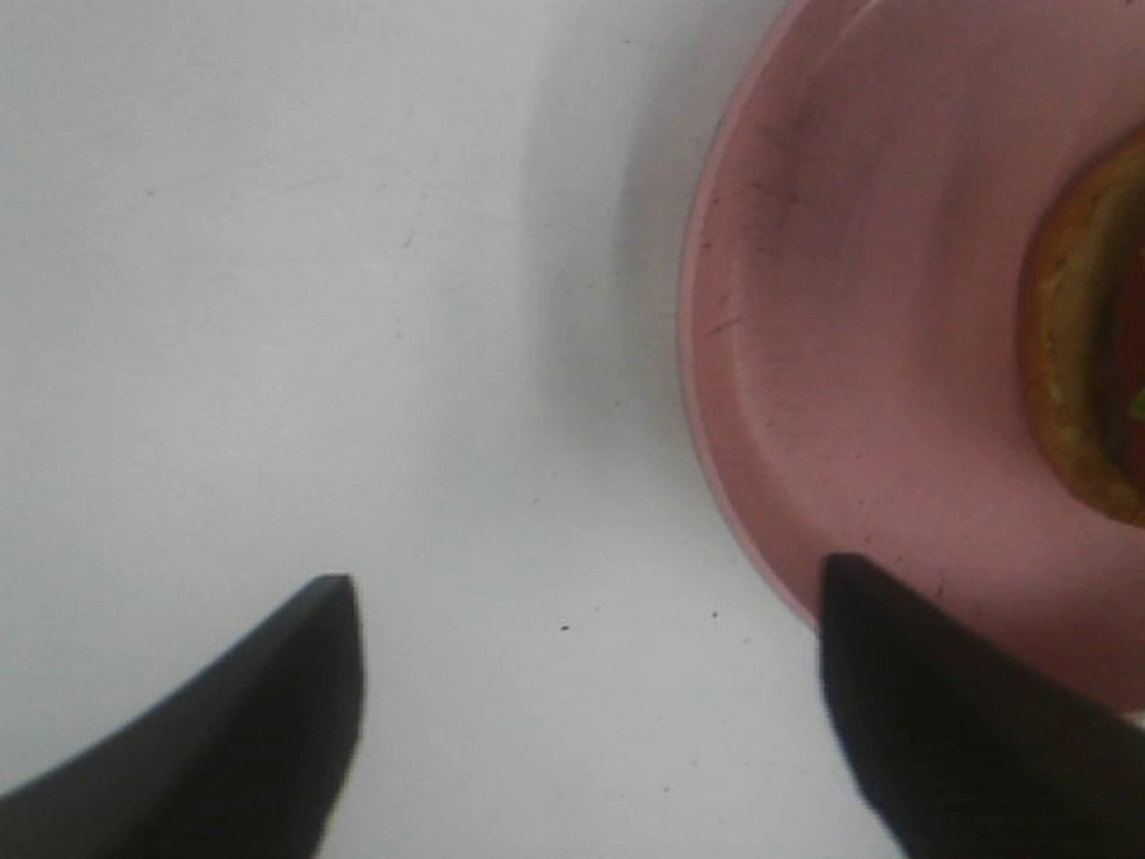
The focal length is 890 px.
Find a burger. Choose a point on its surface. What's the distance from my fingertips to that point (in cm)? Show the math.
Where the fingertips would meet: at (575, 630), depth ≈ 12.0 cm
Burger: at (1083, 342), depth ≈ 20.4 cm
Ahead = object depth − fingertip depth = 20.4 − 12.0 = 8.4 cm
Right of the fingertips ≈ 11.5 cm
Down from the fingertips ≈ -4.4 cm
Straight-line distance = √(ahead² + right² + down²) = √(8.4² + 11.5² + (-4.4)²) = 14.9 cm
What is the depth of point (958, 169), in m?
0.218
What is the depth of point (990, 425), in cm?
22.9
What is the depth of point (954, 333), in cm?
22.6
